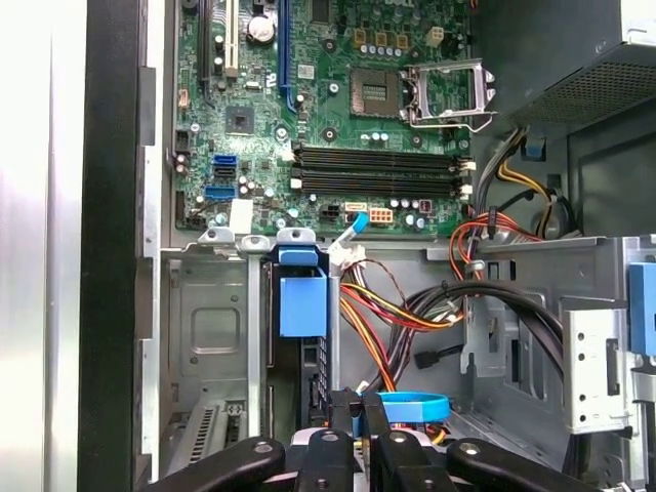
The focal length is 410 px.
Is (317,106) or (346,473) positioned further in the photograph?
(317,106)

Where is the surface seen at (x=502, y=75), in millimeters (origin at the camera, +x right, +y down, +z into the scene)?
(141, -142, 324)

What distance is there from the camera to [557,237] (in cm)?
37.1

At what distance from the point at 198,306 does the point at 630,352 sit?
0.286 meters

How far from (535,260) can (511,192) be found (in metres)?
0.119

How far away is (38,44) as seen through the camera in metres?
0.313

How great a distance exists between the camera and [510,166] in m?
0.377

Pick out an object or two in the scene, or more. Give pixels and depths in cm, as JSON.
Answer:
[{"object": "disk", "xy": [308, 361], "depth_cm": 18.5}]

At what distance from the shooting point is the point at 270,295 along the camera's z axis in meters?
0.185

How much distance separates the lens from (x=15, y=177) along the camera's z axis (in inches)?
12.07

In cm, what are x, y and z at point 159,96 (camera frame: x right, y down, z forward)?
(-6.9, -6.4, 16.5)

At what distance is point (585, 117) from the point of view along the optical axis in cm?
33.0

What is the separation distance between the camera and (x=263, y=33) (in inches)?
12.73

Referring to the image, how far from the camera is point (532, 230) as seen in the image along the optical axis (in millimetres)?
377

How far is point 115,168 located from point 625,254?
24.6 cm

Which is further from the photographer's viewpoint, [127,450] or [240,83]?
[240,83]

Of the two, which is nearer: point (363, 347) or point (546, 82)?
point (546, 82)

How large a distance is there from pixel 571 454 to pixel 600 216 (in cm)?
21.8
